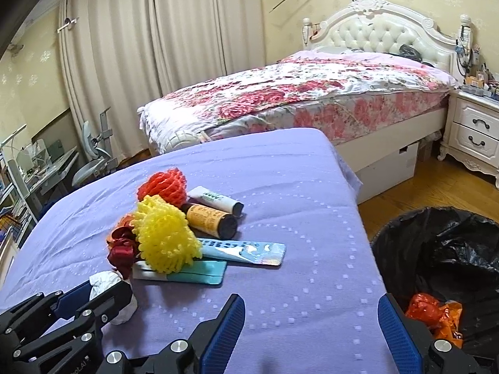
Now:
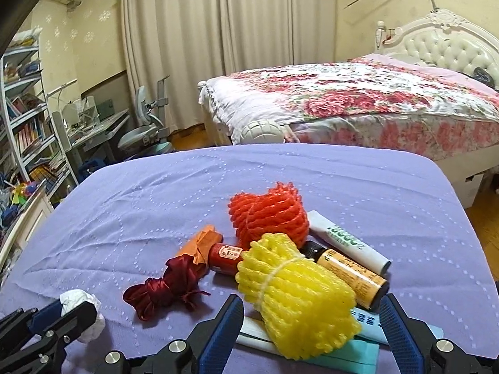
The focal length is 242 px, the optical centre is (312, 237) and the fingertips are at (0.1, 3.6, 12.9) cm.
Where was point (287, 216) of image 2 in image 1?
[163, 187]
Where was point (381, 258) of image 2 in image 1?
[233, 202]
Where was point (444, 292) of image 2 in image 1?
[291, 218]
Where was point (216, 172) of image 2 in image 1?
[140, 179]
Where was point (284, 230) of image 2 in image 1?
[160, 194]
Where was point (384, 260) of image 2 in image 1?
[233, 202]
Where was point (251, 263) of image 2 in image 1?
[136, 216]
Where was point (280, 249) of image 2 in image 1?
[152, 203]
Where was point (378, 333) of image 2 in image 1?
[227, 253]
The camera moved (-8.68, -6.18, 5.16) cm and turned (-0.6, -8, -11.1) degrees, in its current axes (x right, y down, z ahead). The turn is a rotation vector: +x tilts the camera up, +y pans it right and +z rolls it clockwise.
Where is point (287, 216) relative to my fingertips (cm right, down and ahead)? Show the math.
In image 1: (163, 187)
Lens distortion: too large to triangulate
Depth: about 16.7 cm
Right of the camera = (x - centre x) * depth / focal length = (287 - 312) * 16.7 / 242 = -1.7 cm
Down from the camera = (y - centre y) * depth / focal length = (216 - 237) * 16.7 / 242 = -1.4 cm
Offset = (right, down, depth) - fingertips = (-1.7, -1.4, 16.7) - (0.1, 3.6, 12.9) = (-1.8, -5.0, 3.8) cm
Would the fingertips close on that exact spot? no
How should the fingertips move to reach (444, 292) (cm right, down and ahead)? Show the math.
In image 1: (291, 218)
Lens distortion: too large to triangulate
Depth: about 16.2 cm
Right of the camera: about 10.2 cm
Down from the camera: about 4.2 cm
Offset = (right, down, depth) - fingertips = (10.2, 4.2, 16.2) - (0.1, 3.6, 12.9) = (10.1, 0.6, 3.3) cm
Would the fingertips close on that exact spot? no
